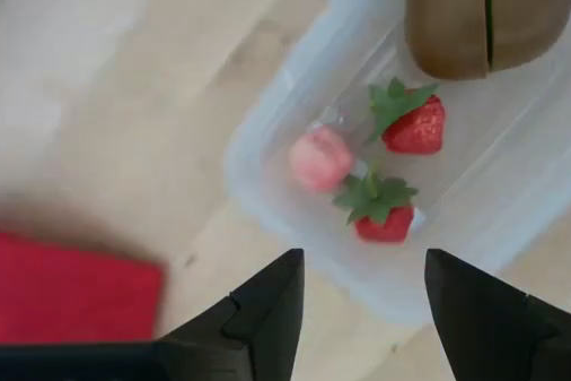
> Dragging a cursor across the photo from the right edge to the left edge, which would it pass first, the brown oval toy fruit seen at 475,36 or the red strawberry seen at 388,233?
The brown oval toy fruit
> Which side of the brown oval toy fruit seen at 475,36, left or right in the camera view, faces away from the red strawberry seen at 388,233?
Right
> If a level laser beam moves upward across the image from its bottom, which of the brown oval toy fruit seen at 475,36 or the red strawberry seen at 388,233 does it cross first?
The red strawberry
